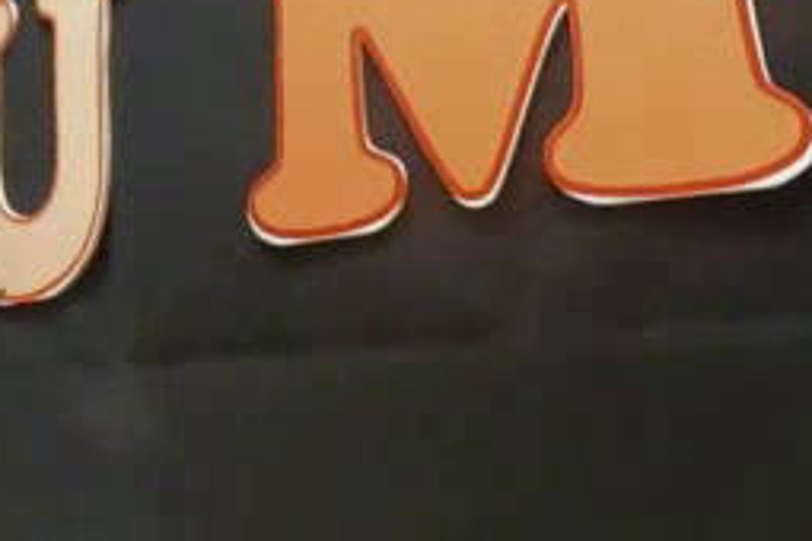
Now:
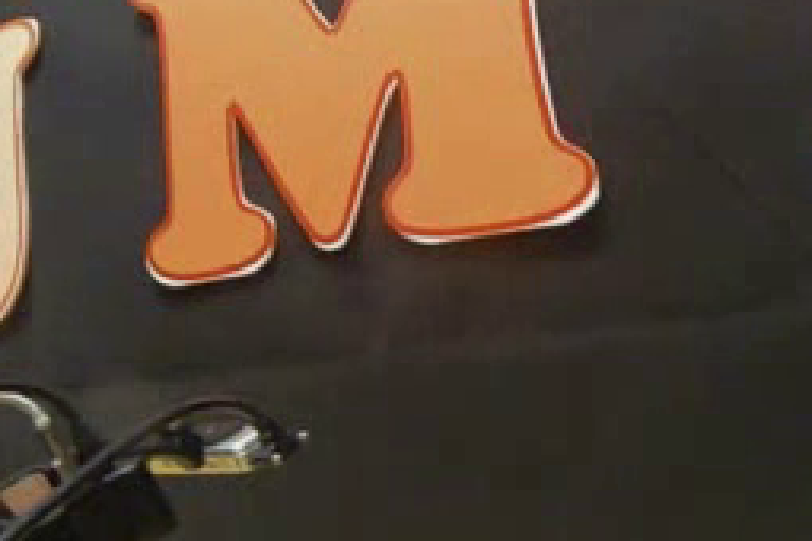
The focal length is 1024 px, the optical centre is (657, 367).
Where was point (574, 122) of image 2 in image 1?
[787, 63]
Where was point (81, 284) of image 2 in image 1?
[169, 239]
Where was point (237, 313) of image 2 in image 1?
[356, 280]
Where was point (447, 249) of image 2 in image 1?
[622, 212]
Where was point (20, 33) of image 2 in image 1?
out of view
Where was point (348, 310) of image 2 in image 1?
[494, 282]
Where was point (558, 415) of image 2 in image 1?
[750, 420]
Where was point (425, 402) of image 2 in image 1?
[583, 396]
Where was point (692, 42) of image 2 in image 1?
out of view
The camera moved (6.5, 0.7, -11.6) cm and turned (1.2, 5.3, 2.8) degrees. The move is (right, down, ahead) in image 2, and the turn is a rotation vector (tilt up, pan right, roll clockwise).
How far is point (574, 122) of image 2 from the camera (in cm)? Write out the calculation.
Same point in image 1: (787, 63)
Lens distortion: too large to triangulate
Depth by eye ≈ 63.5 cm
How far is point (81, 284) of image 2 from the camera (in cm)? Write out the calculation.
Same point in image 1: (169, 239)
Lens distortion: too large to triangulate
Depth by eye ≈ 73.8 cm
